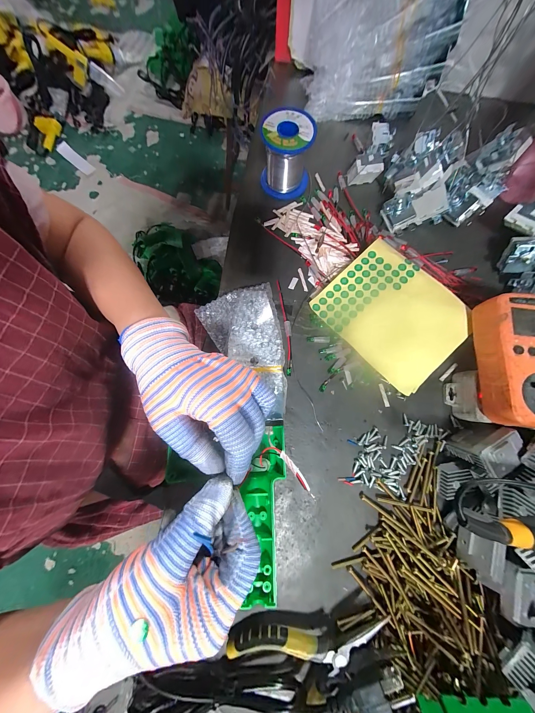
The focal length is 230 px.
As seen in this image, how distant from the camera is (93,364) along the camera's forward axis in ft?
0.761

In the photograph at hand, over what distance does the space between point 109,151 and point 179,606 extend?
198.0 cm

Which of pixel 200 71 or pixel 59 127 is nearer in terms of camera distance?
pixel 200 71

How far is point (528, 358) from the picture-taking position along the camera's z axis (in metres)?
0.212

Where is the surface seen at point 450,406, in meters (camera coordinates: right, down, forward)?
(0.216, 0.059, 0.267)

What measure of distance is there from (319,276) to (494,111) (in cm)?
44.0

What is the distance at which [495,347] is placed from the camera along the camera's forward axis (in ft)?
0.730

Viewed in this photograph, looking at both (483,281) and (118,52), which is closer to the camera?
(483,281)

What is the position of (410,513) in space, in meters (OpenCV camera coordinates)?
(0.154, 0.169, 0.244)

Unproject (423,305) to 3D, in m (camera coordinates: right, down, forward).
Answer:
(0.180, -0.059, 0.262)

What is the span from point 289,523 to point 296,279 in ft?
0.931

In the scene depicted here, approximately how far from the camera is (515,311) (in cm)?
22.2

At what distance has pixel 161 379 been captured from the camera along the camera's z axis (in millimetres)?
168

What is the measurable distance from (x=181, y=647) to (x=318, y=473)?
0.167 metres

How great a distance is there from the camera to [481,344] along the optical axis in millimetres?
236

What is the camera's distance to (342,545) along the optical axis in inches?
9.47

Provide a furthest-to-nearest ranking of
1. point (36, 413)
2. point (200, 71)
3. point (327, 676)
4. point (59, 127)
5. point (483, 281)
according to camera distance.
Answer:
point (59, 127) → point (200, 71) → point (483, 281) → point (327, 676) → point (36, 413)

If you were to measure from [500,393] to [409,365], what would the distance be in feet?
0.254

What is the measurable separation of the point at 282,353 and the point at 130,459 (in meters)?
0.231

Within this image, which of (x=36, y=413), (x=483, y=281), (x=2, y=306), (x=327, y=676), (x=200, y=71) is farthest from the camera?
(x=200, y=71)

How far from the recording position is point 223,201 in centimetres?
127.9

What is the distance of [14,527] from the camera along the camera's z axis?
6.20 inches

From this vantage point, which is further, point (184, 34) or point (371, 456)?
point (184, 34)
